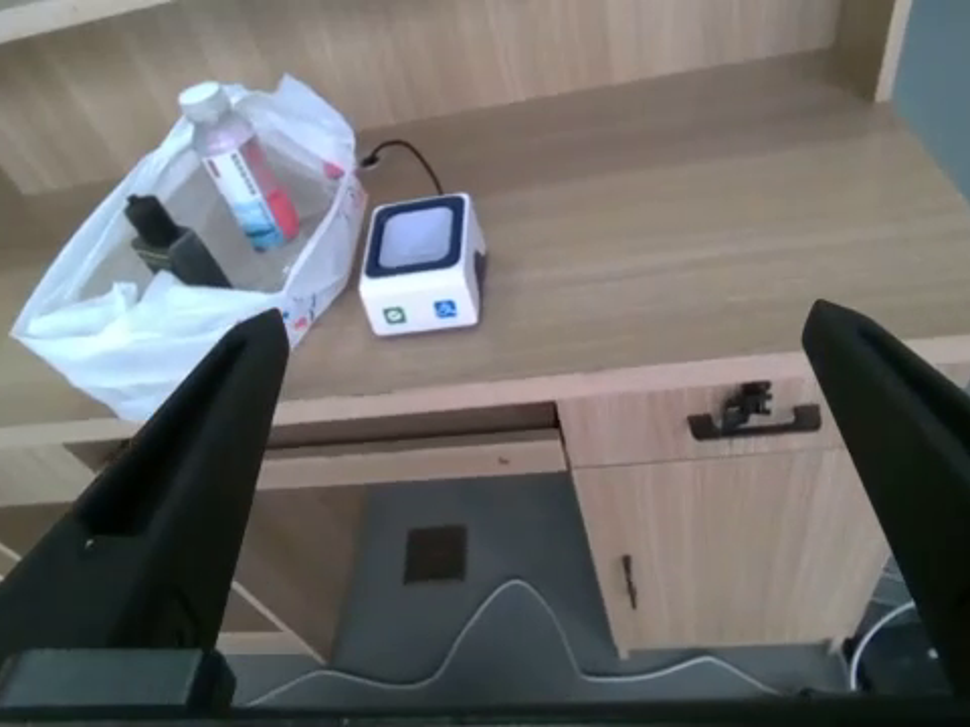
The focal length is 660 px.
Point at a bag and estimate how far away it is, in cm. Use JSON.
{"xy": [122, 326], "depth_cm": 52.4}
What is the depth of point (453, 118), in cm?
83.4
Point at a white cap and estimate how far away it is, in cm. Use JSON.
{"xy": [203, 99], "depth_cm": 55.3}
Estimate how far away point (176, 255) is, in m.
0.580
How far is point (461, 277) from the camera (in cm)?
53.0
